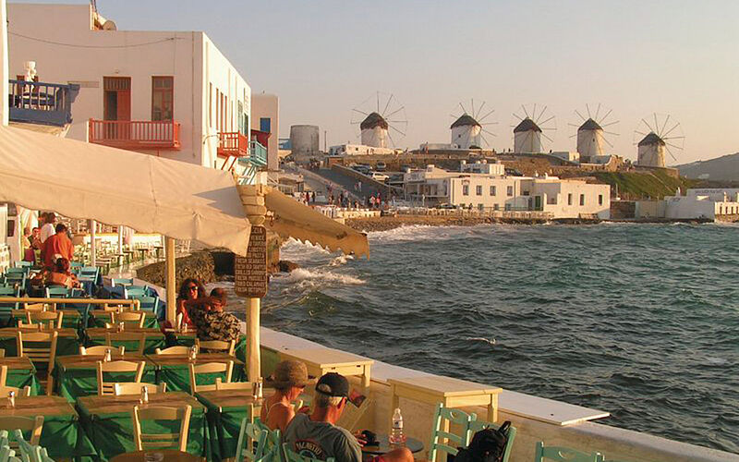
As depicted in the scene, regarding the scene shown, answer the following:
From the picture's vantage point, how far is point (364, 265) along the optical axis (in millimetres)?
46281

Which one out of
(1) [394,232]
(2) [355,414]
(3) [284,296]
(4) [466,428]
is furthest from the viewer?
(1) [394,232]

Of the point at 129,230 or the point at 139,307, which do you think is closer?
the point at 139,307

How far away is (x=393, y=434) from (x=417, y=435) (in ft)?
5.33

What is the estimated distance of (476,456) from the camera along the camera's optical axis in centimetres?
443

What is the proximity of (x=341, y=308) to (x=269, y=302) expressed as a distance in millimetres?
2415

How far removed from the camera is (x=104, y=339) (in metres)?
8.66

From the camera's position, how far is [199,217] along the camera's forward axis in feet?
20.9

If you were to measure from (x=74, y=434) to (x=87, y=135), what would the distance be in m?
15.9

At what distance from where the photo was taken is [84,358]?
717cm

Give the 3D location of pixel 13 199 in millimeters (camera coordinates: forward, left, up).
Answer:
(5930, 2479, 222)

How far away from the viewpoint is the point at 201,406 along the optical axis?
232 inches

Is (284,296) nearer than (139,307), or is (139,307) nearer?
(139,307)

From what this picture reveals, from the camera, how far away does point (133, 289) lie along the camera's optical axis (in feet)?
46.3

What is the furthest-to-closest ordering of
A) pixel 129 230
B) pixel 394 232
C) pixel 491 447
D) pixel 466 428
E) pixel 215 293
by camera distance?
pixel 394 232, pixel 129 230, pixel 215 293, pixel 466 428, pixel 491 447

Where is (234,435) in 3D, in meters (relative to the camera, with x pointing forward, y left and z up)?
(6.08, 0.97, -1.46)

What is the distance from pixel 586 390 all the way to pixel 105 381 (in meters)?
13.1

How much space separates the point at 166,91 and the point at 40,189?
86.6 ft

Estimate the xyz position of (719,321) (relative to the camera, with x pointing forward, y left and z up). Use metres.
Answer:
(30.73, -12.62, -3.25)

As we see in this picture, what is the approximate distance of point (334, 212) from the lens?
73250 millimetres

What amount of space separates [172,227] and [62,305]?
18.8ft

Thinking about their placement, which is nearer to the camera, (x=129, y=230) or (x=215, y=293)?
(x=215, y=293)

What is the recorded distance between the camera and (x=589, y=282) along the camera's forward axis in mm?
43688
